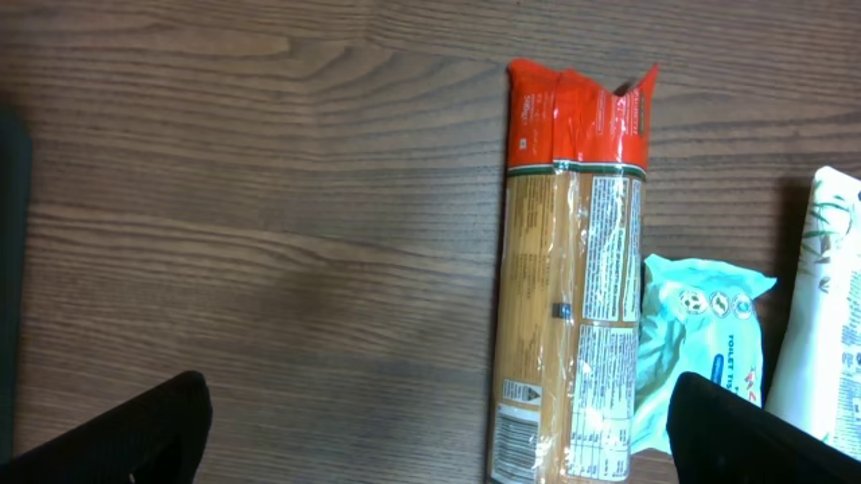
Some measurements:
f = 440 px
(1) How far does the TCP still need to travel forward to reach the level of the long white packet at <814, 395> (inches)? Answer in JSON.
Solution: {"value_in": 4.0}
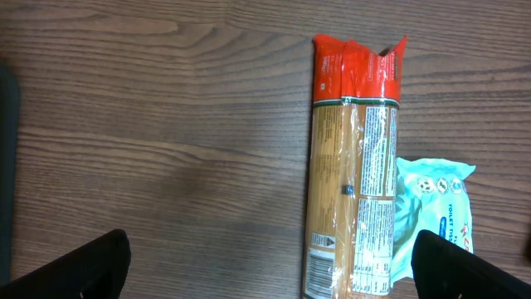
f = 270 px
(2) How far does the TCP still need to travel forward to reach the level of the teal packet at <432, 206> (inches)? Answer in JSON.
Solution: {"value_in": 4.9}
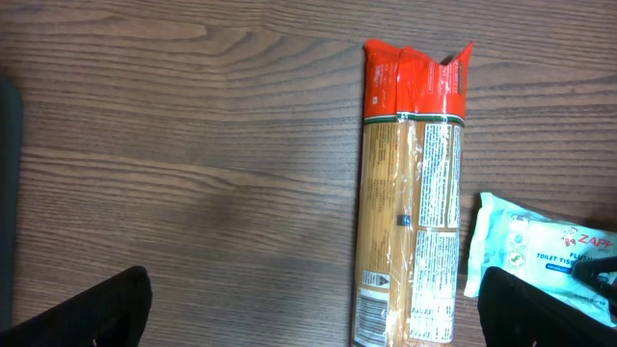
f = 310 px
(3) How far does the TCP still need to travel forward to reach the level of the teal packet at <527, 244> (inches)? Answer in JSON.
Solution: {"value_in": 5.1}
